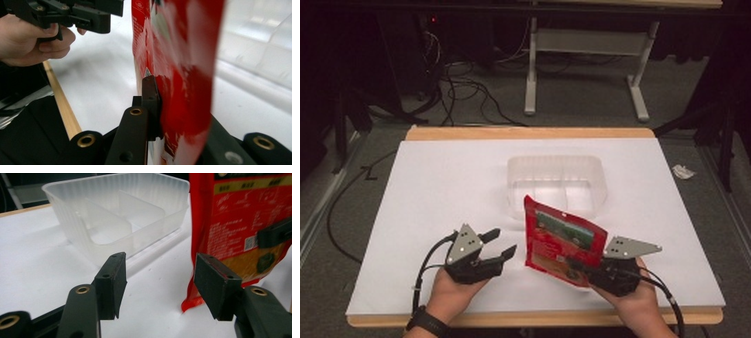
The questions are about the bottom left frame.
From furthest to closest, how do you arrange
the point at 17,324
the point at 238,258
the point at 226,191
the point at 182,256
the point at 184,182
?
the point at 184,182 > the point at 182,256 > the point at 238,258 > the point at 226,191 > the point at 17,324

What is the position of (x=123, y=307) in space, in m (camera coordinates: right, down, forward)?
(-0.028, 0.064, 0.184)

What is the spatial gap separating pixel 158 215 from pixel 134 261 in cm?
9.4

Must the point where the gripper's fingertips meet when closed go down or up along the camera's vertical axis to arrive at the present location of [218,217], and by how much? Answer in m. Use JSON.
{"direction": "up", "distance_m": 0.041}

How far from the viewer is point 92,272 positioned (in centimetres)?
22.3

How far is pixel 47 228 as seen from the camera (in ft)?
0.989

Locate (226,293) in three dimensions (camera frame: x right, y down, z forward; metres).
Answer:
(0.038, 0.018, 0.070)

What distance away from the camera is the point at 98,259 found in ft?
0.699

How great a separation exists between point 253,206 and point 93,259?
20.0 centimetres

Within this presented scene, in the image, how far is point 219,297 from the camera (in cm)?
7.2

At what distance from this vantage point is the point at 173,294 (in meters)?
0.203

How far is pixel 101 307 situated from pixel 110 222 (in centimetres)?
19.5

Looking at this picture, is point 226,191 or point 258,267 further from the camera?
point 258,267

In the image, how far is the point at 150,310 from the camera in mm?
183

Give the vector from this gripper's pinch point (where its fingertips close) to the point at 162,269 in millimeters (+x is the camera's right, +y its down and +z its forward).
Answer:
(17, 15, 124)

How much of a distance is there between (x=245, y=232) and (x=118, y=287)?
14.0 centimetres

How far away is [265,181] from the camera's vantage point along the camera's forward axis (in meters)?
0.130

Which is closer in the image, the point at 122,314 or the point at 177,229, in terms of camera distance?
the point at 122,314

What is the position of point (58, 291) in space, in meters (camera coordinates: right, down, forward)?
(-0.115, 0.047, 0.194)

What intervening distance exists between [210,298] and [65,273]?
0.204 m

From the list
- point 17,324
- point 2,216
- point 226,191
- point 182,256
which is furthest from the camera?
point 2,216

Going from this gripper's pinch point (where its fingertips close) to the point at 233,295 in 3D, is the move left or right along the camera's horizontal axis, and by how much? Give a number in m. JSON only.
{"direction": "right", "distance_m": 0.032}

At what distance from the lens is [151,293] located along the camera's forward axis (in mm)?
202

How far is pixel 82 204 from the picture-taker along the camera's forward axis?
0.917 ft

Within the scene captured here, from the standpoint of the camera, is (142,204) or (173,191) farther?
(173,191)

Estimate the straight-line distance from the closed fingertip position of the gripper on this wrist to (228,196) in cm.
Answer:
8.4

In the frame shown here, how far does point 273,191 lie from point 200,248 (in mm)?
85
